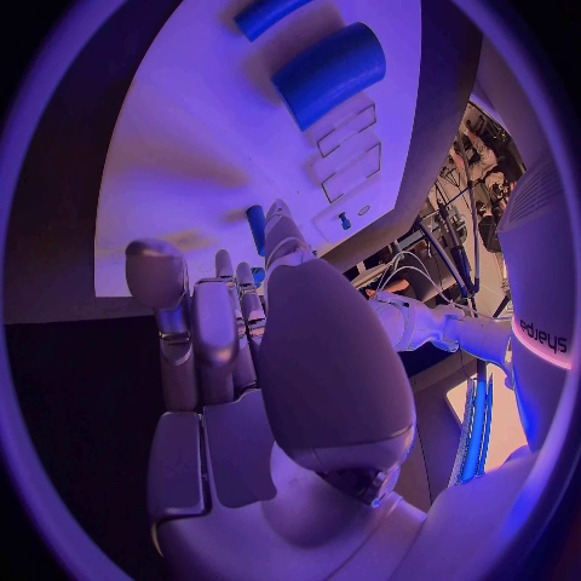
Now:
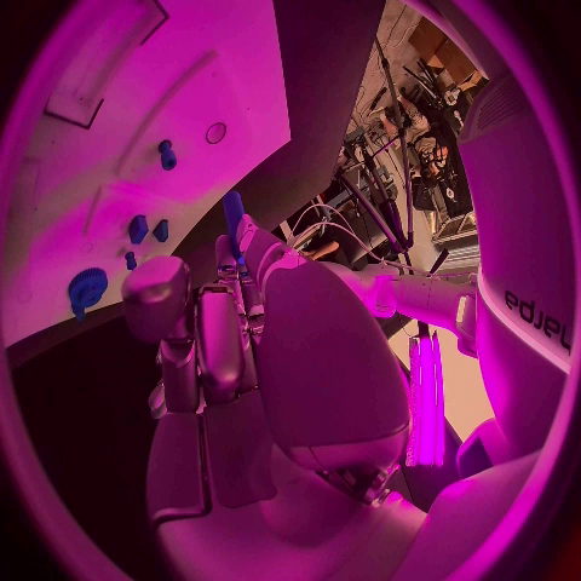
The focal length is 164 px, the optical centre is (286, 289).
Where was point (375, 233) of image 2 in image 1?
[446, 275]
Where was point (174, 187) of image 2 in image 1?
[332, 233]
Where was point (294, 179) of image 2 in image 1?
[387, 230]
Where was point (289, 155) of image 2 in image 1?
[390, 216]
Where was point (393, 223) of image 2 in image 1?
[462, 268]
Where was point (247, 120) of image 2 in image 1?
[378, 202]
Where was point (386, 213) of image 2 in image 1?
[456, 258]
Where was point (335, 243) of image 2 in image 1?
[405, 281]
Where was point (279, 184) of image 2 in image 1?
[377, 233]
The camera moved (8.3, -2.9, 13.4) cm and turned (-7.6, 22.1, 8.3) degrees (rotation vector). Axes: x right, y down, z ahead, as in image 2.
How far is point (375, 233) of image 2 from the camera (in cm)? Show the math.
Match in image 1: (446, 275)
Lens distortion: too large to triangulate
Depth ≈ 128.6 cm
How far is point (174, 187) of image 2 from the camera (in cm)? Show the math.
Match in image 1: (332, 233)
Lens distortion: too large to triangulate
Depth ≈ 14.5 cm
